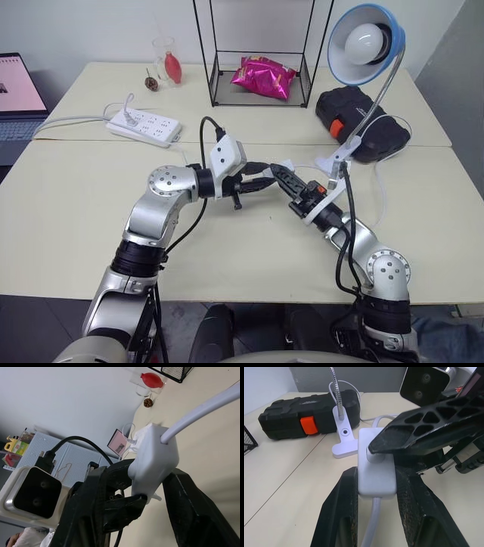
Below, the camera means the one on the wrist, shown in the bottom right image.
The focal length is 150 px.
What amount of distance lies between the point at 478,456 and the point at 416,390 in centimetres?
8.5

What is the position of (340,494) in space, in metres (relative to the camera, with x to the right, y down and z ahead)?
(-0.011, 0.017, 0.068)

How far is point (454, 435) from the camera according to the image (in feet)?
0.240

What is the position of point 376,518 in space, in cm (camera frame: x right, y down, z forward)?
(0.6, 3.5, 8.4)

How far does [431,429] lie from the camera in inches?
2.85

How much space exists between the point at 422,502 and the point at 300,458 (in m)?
0.327

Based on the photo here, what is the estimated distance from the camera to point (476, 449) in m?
0.092

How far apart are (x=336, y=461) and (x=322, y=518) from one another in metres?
0.260

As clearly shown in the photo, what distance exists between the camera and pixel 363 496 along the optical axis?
86 millimetres

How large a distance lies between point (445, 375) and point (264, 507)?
12.08 inches

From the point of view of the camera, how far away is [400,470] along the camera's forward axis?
8.0 cm

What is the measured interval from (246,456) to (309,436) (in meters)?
0.165

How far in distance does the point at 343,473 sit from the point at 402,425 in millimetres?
41

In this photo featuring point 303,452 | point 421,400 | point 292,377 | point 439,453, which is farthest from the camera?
point 292,377

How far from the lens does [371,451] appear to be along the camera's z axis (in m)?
0.079

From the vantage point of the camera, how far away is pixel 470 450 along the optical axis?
0.319 feet

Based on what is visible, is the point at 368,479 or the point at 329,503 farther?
the point at 368,479

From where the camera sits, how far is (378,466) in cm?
8.8

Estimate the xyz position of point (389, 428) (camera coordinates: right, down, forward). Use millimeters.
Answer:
(14, -16, 82)

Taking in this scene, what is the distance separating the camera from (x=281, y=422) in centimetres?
37.2

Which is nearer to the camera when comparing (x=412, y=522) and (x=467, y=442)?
(x=412, y=522)

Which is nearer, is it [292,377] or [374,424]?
[374,424]

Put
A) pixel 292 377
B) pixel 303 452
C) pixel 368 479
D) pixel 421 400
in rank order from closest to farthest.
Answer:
pixel 368 479, pixel 421 400, pixel 303 452, pixel 292 377
